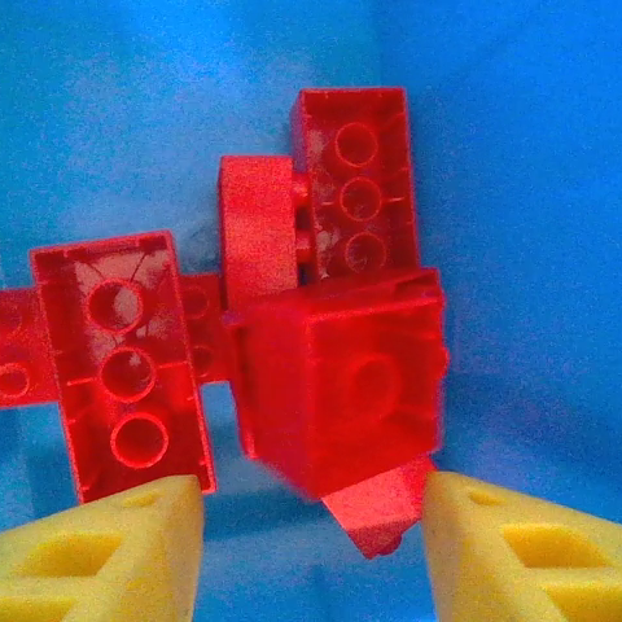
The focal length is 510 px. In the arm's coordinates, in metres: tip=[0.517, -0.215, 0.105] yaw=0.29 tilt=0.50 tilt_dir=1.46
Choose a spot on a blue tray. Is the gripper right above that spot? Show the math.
Blue tray: pixel (556, 195)
Going straight down, the gripper lands at: (299, 484)
Offset right in the picture ≈ 0.046 m
Offset up in the picture ≈ 0.057 m
Picture right, in the arm's axes = (cos(yaw), sin(yaw)) = (cos(0.29), sin(0.29)) = (0.958, 0.286)
Picture up, in the arm's axes = (-sin(yaw), cos(yaw)) = (-0.286, 0.958)
Move = offset right × picture right + offset up × picture up = 0.046 × (0.958, 0.286) + 0.057 × (-0.286, 0.958) = (0.028, 0.068) m
New position = tip + move = (0.517, -0.215) + (0.028, 0.068) = (0.545, -0.147) m
Distance to move = √(0.028² + 0.068²) = 0.074 m
Lined up (within 0.02 m)? 0.074 ≥ 0.02, so no
